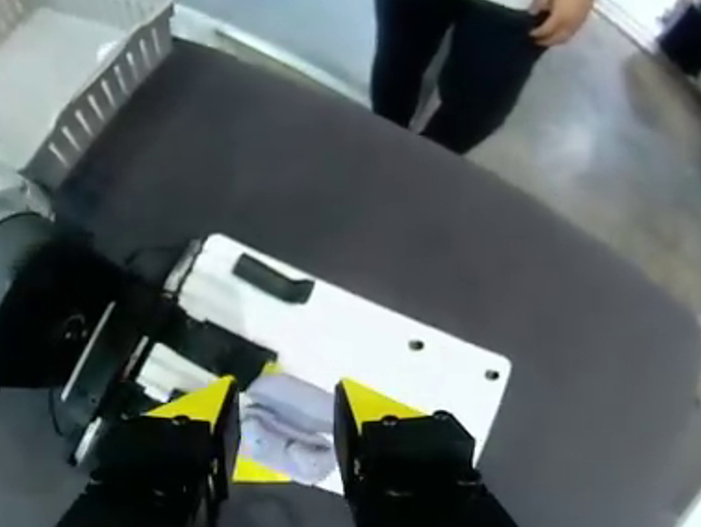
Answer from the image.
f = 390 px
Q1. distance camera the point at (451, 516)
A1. It's roughly 64 mm from the lens.

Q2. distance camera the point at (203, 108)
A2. It's roughly 350 mm from the lens.

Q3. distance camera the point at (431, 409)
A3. It's roughly 311 mm from the lens.

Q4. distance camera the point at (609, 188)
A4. It's roughly 1290 mm from the lens.

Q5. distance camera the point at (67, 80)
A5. It's roughly 334 mm from the lens.

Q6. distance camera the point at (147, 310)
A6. It's roughly 160 mm from the lens.

